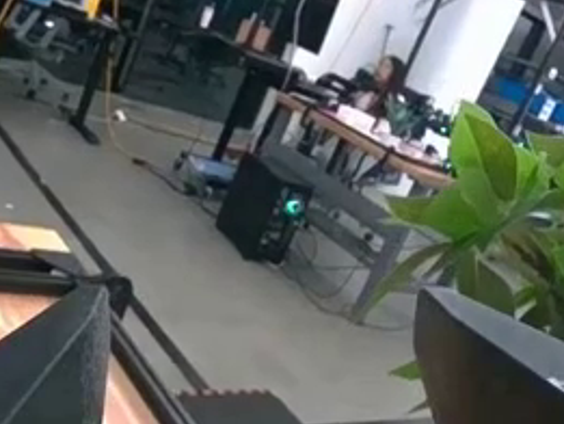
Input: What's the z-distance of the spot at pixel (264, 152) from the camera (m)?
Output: Roughly 4.22 m.
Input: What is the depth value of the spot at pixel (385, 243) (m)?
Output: Its depth is about 3.84 m.
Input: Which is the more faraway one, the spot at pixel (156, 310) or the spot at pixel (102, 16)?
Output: The spot at pixel (102, 16) lies farther out.
